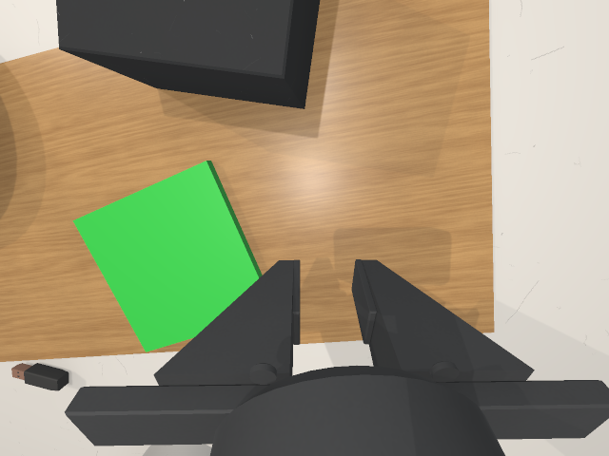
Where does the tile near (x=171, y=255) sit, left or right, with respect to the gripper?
Left.
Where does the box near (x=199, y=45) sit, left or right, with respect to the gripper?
Left.
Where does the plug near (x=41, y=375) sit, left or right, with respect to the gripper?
Left.
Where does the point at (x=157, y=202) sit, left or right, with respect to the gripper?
Left.
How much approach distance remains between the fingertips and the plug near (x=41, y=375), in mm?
39 mm.
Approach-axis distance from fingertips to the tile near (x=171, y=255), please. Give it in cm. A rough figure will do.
6 cm.
